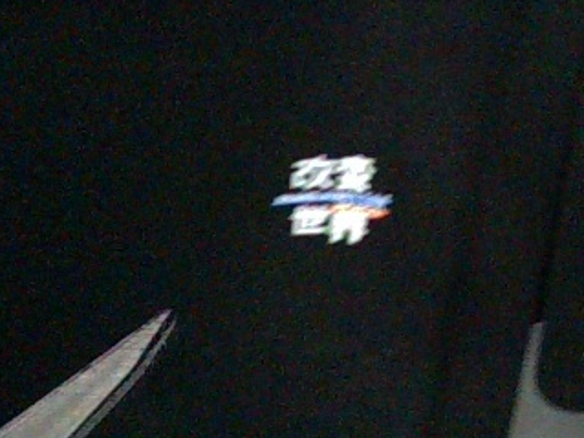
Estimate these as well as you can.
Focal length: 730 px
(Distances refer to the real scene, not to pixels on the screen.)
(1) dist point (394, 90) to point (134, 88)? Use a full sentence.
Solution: Point (394, 90) and point (134, 88) sit about 95 millimetres from each other.
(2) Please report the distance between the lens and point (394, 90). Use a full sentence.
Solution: Point (394, 90) has a depth from the camera of 280 millimetres.
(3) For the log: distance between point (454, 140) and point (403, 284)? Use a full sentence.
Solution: distance from point (454, 140) to point (403, 284) is roughly 67 millimetres
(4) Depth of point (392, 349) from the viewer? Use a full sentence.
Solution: The depth of point (392, 349) is 322 millimetres.
